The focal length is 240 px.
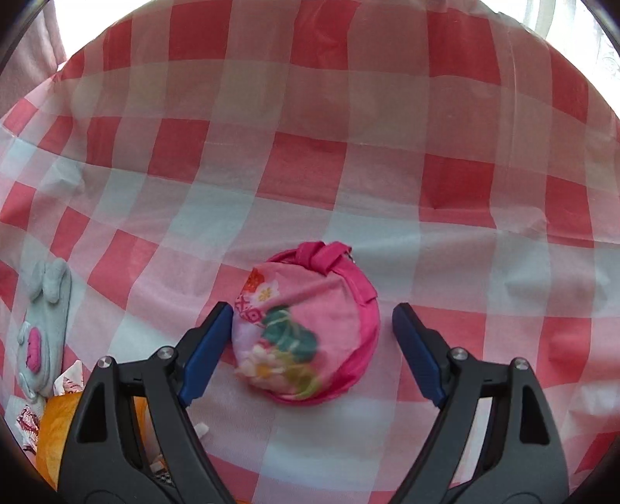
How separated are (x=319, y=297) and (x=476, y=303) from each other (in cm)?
9.8

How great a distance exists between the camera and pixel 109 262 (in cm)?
13.2

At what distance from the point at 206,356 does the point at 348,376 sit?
0.059m

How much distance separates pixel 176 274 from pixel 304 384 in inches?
4.00

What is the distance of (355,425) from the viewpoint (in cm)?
8.8

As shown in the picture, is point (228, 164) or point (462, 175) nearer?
point (462, 175)

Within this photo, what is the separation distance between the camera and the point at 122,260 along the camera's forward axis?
0.134m

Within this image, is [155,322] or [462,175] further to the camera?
[462,175]

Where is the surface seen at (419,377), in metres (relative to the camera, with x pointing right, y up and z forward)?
(0.041, -0.053, 0.076)

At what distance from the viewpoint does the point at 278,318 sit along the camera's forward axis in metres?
0.097

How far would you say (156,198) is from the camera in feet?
0.531

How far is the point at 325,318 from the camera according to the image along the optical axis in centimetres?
9.7

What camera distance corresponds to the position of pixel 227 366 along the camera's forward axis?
0.339ft

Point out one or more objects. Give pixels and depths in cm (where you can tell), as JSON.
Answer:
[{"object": "round pink floral pouch", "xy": [310, 330], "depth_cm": 9.3}, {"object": "pig purse", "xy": [43, 322]}]

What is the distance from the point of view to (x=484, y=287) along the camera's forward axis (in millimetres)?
119

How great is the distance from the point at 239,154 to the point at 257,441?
0.607 ft

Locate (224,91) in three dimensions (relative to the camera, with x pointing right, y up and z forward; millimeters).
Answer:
(-68, 116, 149)

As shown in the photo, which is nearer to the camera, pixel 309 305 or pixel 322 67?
pixel 309 305
